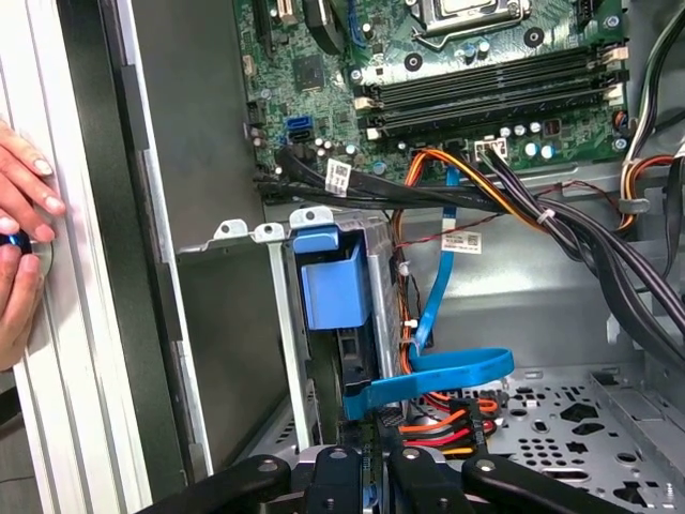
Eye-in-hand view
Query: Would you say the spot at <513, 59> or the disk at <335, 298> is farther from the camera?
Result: spot at <513, 59>
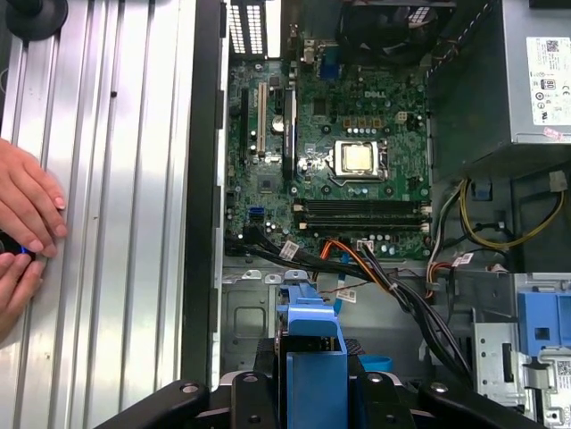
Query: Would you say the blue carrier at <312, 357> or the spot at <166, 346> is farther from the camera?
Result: spot at <166, 346>
